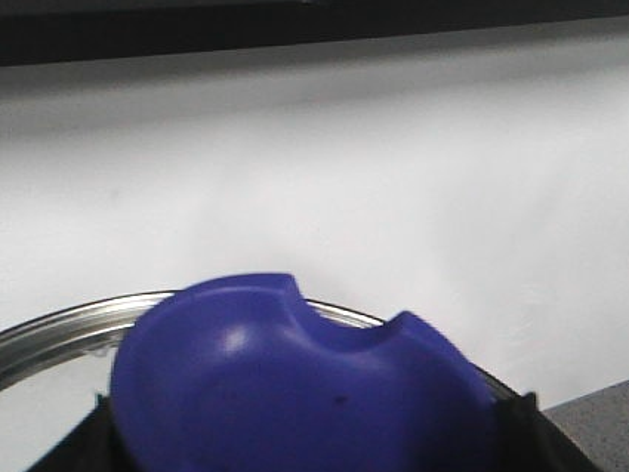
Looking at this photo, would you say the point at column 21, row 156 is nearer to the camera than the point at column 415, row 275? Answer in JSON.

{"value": true}

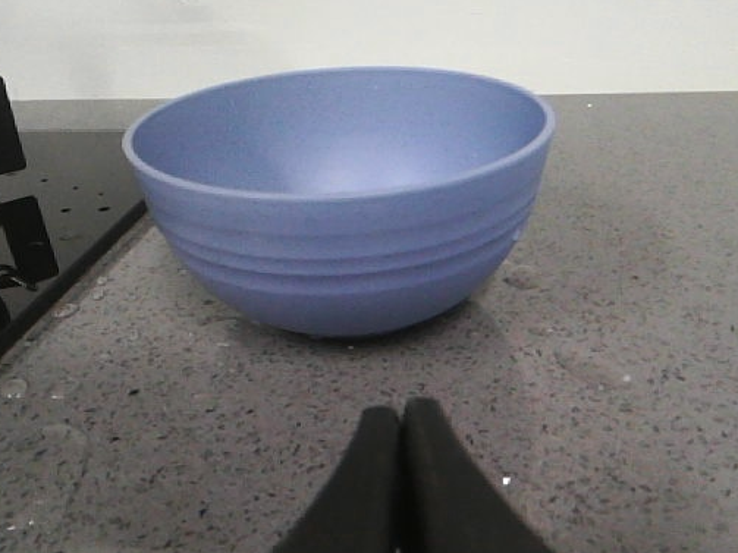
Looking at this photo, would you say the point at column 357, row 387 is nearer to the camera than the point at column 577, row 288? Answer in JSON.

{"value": true}

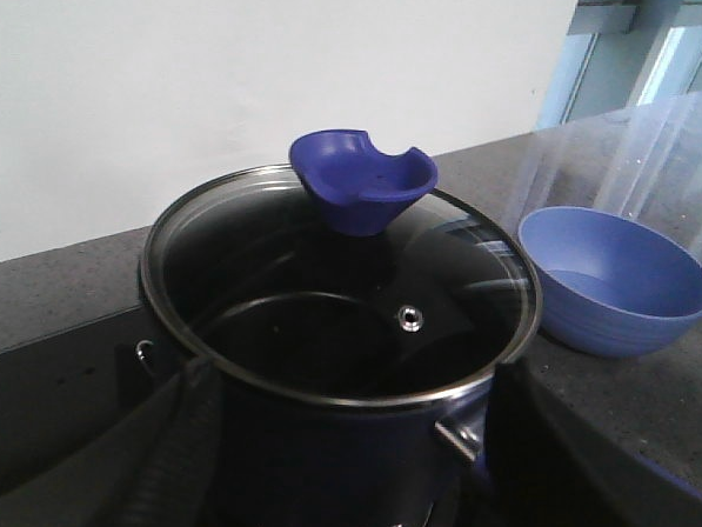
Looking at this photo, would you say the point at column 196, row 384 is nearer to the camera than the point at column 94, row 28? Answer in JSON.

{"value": true}

